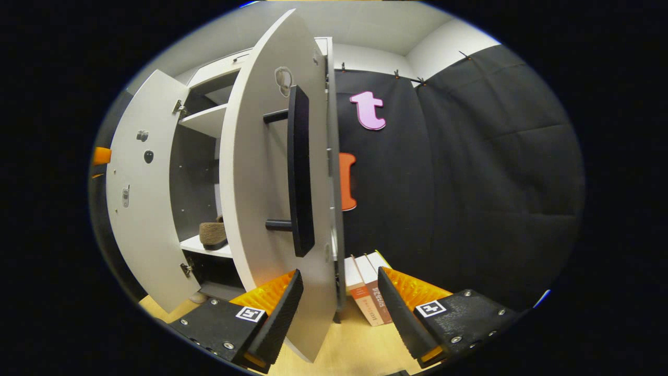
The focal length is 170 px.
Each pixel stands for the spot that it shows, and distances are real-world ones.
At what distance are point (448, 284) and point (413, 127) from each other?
43.57 inches

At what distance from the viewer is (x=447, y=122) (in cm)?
72.1

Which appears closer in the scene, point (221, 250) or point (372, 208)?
point (221, 250)

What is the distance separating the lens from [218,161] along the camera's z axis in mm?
615

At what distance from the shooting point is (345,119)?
87.5 centimetres

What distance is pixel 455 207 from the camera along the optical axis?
2.355 ft

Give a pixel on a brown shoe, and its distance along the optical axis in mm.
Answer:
(213, 234), 342 mm

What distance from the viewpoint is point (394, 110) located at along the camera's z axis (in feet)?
2.88

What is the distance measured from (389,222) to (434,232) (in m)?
0.31

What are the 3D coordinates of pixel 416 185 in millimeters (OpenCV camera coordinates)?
(468, -43, 869)

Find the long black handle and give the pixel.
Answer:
[299,172]

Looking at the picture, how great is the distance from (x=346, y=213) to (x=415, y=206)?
0.40 m

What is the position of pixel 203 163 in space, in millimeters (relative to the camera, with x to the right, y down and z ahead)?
(-548, -137, 521)

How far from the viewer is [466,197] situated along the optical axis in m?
0.65

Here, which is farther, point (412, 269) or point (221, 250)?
point (412, 269)

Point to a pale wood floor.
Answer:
[360, 344]

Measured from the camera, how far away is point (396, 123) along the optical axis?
87.6 centimetres

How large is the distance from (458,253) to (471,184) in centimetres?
42.1

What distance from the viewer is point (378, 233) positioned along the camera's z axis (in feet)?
2.89

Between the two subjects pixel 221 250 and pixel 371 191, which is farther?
pixel 371 191
